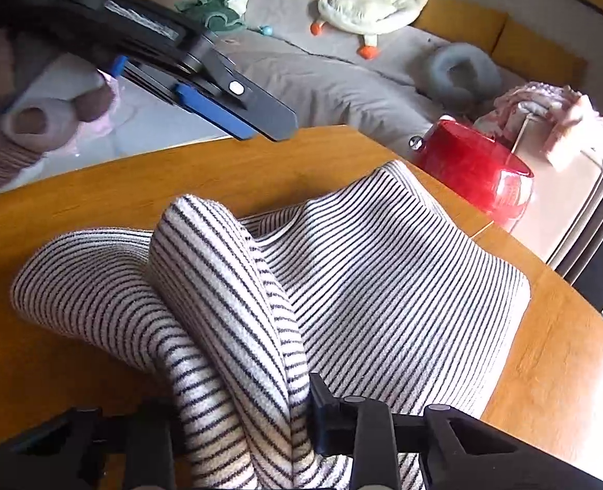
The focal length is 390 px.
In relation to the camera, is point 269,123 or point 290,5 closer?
point 269,123

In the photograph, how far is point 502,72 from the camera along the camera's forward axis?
51.69 inches

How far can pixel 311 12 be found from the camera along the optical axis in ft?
5.638

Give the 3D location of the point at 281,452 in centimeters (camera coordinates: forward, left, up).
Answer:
(9.4, 0.5, -5.6)

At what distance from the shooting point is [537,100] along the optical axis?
81.3 centimetres

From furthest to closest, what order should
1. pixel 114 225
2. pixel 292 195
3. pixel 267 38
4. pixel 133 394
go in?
pixel 267 38 → pixel 292 195 → pixel 114 225 → pixel 133 394

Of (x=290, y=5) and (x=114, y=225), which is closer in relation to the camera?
(x=114, y=225)

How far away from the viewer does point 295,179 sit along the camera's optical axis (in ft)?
1.305

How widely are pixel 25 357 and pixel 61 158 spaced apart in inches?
19.67

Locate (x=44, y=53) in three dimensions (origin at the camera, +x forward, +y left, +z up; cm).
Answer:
(14.8, 12.6, 10.4)

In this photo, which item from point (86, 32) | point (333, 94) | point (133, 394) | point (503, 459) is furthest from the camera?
point (333, 94)

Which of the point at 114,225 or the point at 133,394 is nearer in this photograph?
the point at 133,394

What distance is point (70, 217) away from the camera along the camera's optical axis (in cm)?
26.6

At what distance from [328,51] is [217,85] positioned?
1778 mm

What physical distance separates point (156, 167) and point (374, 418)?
1.090 ft

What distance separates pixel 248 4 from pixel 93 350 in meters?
2.275

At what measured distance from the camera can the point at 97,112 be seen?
180 millimetres

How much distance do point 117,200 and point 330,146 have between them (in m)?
0.291

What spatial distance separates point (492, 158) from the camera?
25.57 inches

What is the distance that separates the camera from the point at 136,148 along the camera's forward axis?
623 millimetres

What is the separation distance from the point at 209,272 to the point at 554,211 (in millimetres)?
977

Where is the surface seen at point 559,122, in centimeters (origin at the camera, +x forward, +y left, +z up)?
(74.6, -62.5, 31.2)

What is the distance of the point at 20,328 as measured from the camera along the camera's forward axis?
17.9 centimetres
